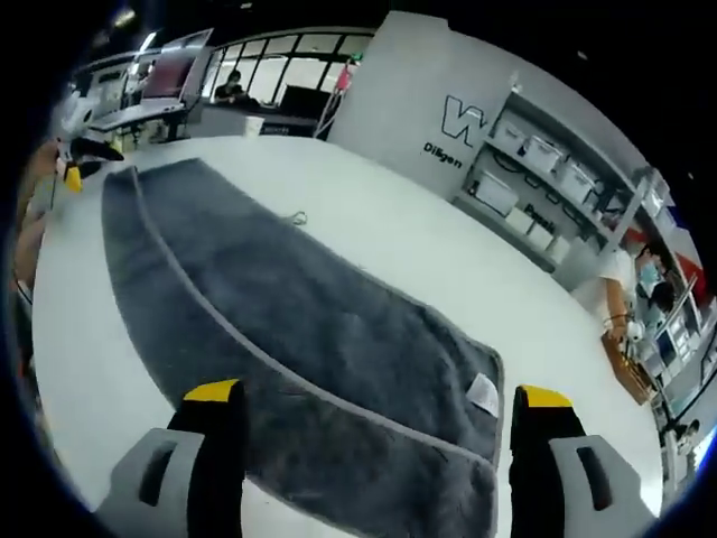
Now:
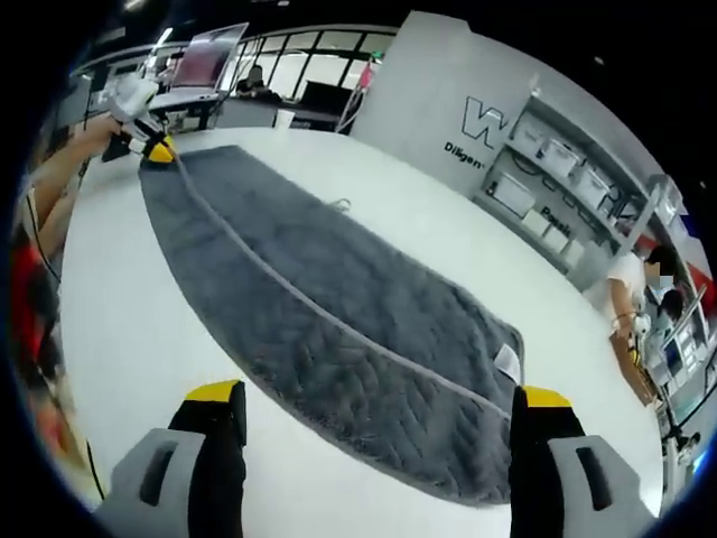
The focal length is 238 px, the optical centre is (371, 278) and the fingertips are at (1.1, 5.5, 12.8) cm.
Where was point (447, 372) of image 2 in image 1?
[405, 415]
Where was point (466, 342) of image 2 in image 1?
[433, 374]
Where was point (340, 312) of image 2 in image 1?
[278, 350]
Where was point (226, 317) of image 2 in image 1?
[163, 358]
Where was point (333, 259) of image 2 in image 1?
[278, 285]
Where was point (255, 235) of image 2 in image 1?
[198, 262]
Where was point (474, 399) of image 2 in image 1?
[437, 447]
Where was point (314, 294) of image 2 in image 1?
[251, 330]
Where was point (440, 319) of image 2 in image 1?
[401, 349]
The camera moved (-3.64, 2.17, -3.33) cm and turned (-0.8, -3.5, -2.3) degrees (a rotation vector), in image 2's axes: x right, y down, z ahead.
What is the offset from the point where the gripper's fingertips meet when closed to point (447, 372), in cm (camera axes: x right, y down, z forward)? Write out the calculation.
Same point in image 1: (405, 415)
Lens distortion: too large to triangulate
Depth by eye ≈ 19.9 cm
Right of the camera ≈ 7.1 cm
Down from the camera ≈ 8.7 cm
Offset = (right, down, depth) - fingertips = (7.1, 8.7, 19.9) - (1.1, 5.5, 12.8) = (6.0, 3.2, 7.1) cm
If I closed now, would that point be between the fingertips? no
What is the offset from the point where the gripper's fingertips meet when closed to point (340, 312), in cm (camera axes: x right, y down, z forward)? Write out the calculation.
Same point in image 1: (278, 350)
Lens distortion: too large to triangulate
Depth by eye ≈ 21.0 cm
Right of the camera = (x - centre x) × depth / focal length = (340 - 371) × 21.0 / 238 = -2.7 cm
Down from the camera = (y - centre y) × depth / focal length = (312 - 278) × 21.0 / 238 = 3.0 cm
Offset = (right, down, depth) - fingertips = (-2.7, 3.0, 21.0) - (1.1, 5.5, 12.8) = (-3.8, -2.5, 8.2) cm
If I closed now, would that point be between the fingertips? no
